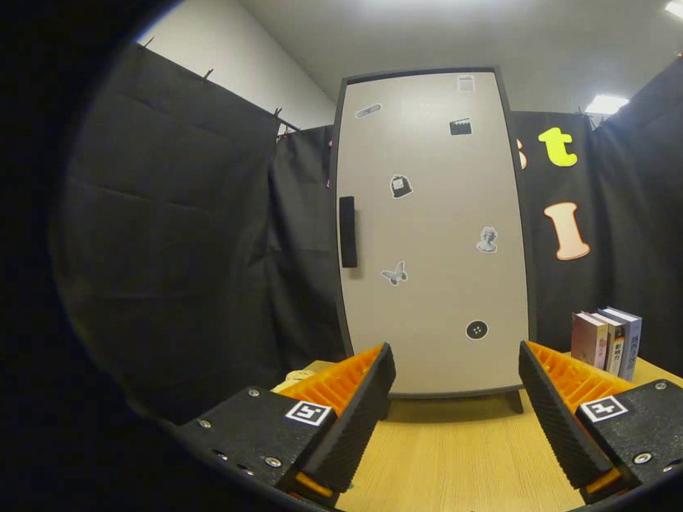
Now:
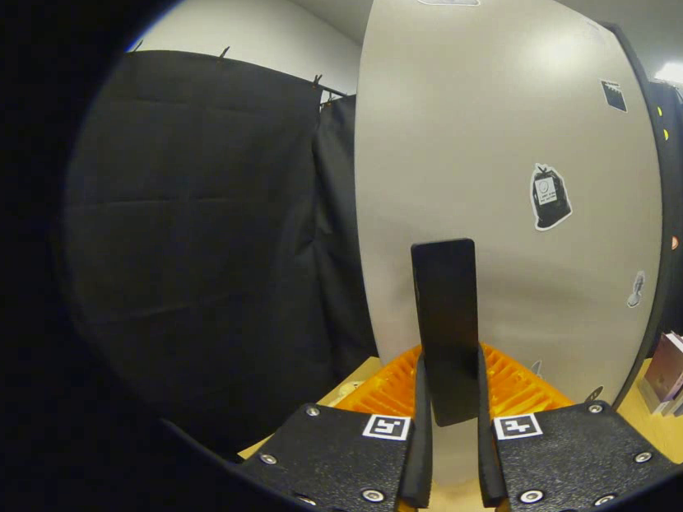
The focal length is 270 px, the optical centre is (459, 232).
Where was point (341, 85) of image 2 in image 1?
[296, 120]
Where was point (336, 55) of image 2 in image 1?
[296, 91]
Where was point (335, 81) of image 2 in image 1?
[292, 115]
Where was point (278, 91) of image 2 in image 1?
[245, 123]
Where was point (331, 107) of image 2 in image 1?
[286, 139]
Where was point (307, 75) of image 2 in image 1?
[269, 107]
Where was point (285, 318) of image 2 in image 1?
[239, 319]
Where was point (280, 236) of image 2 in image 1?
[238, 247]
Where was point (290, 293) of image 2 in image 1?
[244, 297]
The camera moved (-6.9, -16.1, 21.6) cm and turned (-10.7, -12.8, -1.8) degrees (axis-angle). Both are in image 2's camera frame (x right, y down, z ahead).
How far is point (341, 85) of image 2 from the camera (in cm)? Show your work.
Match in image 1: (296, 120)
Lens distortion: too large to triangulate
Depth by eye ≈ 153.9 cm
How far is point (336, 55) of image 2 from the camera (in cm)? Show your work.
Match in image 1: (296, 91)
Lens distortion: too large to triangulate
Depth by eye ≈ 146.7 cm
